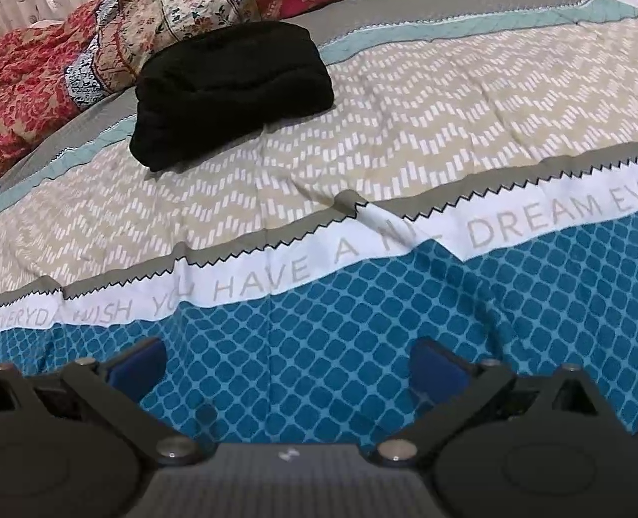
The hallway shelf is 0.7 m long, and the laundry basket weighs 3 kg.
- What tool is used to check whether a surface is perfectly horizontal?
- A spirit level
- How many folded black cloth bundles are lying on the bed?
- There is one folded black bundle.
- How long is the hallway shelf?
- The hallway shelf is 0.7 m long.
- Of the surface at <397, 313> and the bedspread at <395, 169>, which lies nearer to the camera?
- the surface at <397, 313>
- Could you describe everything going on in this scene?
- A bed is covered with a patterned sheet that has blue, white, grey and beige bands, with lettering along the white band. A dark folded piece of fabric lies on it, and a bunched-up red and floral cloth sits at the upper left. The two jaws of a gripper reach in from the bottom edge.
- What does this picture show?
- It shows a gripper facing a bed with a patterned cover, a folded black cloth and a colourful floral fabric behind it.
